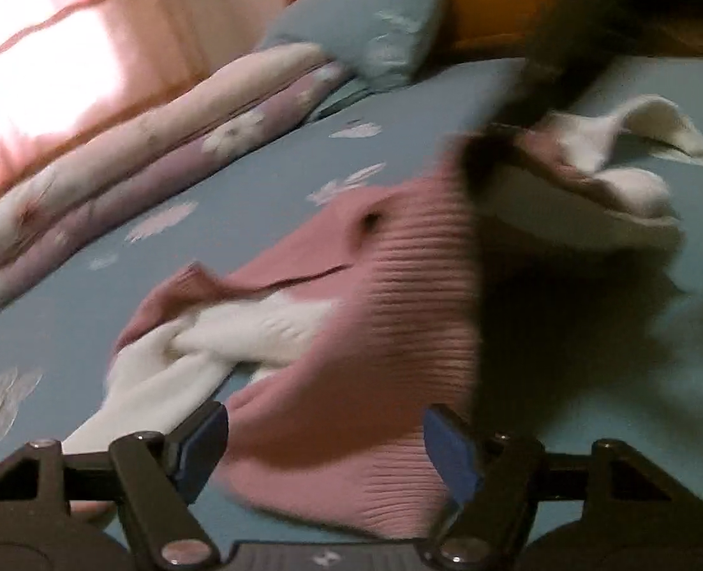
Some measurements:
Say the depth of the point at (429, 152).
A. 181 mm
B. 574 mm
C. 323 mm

B

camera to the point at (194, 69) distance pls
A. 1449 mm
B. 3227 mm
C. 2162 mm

C

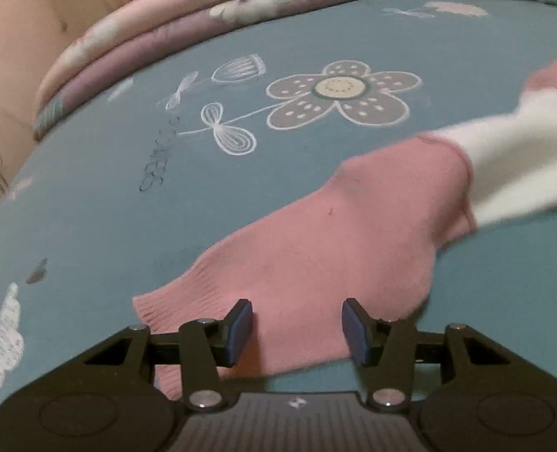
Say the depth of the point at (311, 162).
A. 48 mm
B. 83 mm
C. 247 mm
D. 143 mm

C

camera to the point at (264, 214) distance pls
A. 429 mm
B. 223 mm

B

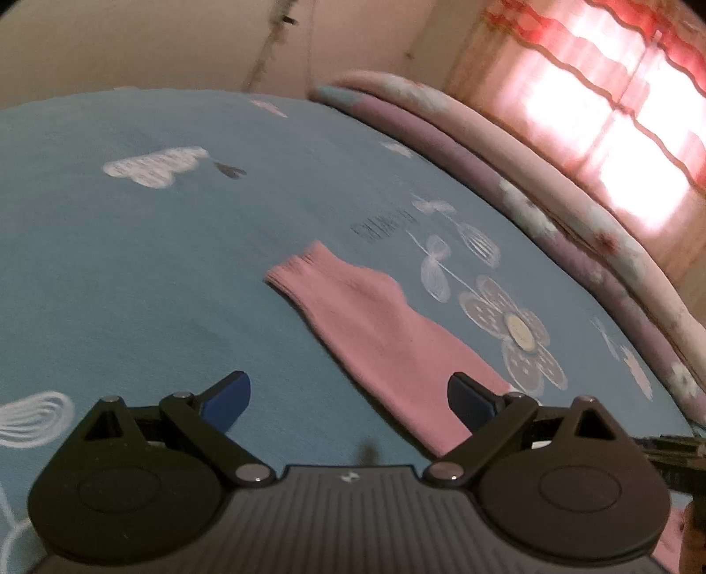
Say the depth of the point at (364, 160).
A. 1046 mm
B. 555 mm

B

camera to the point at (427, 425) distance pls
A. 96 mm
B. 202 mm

B

